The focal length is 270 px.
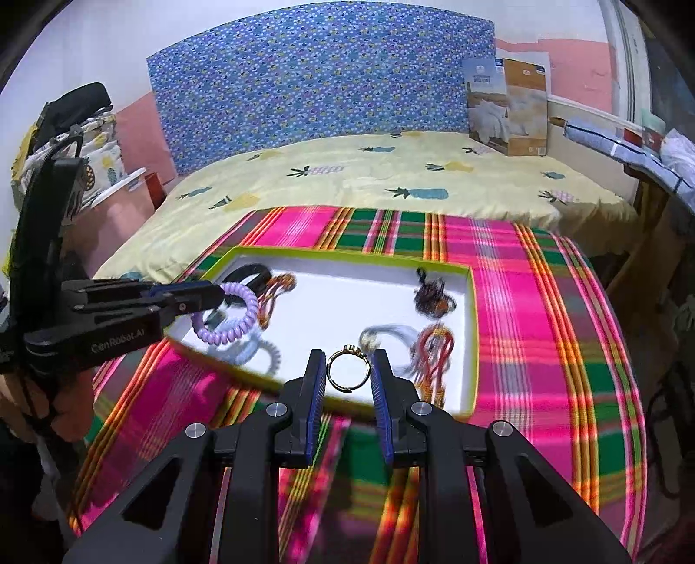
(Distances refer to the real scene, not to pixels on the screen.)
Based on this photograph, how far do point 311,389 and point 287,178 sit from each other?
0.885 metres

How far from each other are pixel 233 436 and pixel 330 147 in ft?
4.194

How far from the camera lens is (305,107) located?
112.3 cm

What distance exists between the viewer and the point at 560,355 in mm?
181

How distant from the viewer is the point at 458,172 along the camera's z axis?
2.552ft

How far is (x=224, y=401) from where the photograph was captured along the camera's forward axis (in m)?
0.191

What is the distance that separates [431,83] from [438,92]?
0.209ft

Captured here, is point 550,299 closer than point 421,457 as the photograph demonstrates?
No

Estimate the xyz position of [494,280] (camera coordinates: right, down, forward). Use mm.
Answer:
(165, -13, 266)

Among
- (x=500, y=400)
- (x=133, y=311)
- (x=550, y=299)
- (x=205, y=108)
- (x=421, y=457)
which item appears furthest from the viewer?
(x=205, y=108)

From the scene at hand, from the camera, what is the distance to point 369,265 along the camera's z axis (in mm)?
274

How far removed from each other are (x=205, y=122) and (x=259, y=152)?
0.373m

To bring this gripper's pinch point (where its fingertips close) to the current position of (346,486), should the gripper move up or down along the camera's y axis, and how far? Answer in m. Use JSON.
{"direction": "down", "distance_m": 0.089}

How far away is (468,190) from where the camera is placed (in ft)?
2.117

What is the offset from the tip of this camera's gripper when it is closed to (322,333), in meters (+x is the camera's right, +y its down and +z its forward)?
(-0.022, 0.001, 0.108)

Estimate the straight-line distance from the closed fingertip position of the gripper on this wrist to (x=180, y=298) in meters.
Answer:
0.113

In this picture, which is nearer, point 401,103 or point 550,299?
point 550,299

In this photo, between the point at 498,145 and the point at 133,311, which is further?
the point at 498,145

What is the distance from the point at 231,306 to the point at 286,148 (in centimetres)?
119.2

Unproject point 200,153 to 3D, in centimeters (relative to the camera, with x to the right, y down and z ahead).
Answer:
(-80.5, -76.6, 117.8)

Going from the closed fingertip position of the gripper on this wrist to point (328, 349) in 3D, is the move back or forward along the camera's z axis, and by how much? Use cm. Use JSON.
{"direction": "forward", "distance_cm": 9.5}

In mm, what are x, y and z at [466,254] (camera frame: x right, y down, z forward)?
(149, -46, 305)

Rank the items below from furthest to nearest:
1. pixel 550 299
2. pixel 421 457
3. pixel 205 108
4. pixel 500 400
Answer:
pixel 205 108
pixel 550 299
pixel 500 400
pixel 421 457

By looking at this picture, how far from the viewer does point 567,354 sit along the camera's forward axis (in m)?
0.179

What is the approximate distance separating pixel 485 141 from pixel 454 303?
1376 mm

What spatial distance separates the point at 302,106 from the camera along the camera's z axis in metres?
1.117

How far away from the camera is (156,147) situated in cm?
105.2
